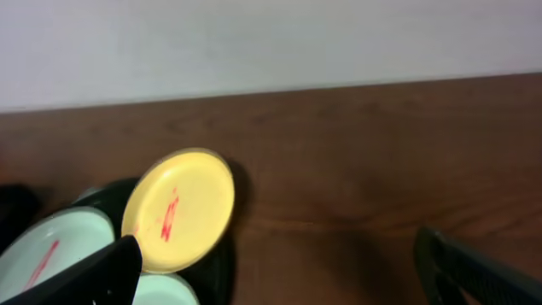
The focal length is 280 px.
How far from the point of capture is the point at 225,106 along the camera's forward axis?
640mm

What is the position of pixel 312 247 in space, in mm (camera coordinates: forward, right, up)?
(379, 57, -130)

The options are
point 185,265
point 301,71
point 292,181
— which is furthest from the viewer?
point 301,71

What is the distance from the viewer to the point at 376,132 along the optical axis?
512 mm

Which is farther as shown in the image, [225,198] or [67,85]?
[67,85]

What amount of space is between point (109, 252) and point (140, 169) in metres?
0.503

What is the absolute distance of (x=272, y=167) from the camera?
489 mm

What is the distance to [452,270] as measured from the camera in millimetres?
76

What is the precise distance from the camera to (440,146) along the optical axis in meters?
0.468

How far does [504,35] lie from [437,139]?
0.244m

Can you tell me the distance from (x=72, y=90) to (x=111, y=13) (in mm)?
265

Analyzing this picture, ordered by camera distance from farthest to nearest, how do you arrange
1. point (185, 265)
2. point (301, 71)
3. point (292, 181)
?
point (301, 71)
point (292, 181)
point (185, 265)

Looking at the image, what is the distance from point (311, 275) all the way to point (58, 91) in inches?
29.37

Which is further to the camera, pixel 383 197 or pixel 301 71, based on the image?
pixel 301 71

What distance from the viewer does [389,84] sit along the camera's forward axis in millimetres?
604

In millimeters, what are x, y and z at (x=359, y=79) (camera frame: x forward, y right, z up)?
(602, 193, 158)

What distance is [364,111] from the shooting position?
1.825 ft

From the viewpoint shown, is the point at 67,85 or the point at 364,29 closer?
the point at 364,29

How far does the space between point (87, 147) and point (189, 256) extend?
412 mm

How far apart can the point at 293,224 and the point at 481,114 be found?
1.333 feet

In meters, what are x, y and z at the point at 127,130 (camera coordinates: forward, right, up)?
(0.633, -0.330, 0.051)

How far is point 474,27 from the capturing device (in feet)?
1.655

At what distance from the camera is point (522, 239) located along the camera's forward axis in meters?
0.346
